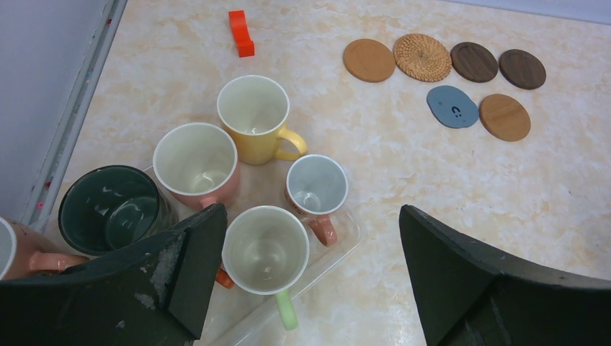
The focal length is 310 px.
The TCP must translate sideways to align with the pink cup @ <28, 259>, by 9.9 inches left.
The gap between the jaw tips and the dark cup @ <115, 208> is about 12.2 inches.
The lateral correction needed for the green-handled cup @ <266, 248> is to the left.
I need to move sideways to line up with the yellow cup @ <253, 104>, and the move is 2.9 inches left.
